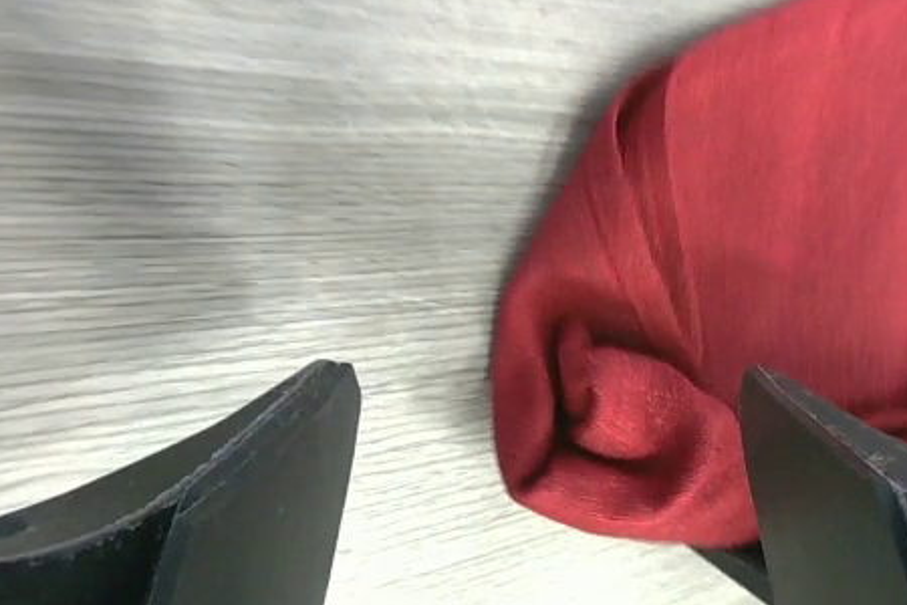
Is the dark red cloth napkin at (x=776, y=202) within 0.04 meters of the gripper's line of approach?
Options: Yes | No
No
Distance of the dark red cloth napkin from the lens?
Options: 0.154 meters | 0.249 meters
0.249 meters
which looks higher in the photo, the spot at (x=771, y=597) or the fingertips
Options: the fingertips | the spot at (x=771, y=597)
the fingertips
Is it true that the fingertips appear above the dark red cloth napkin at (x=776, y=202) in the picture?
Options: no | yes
no
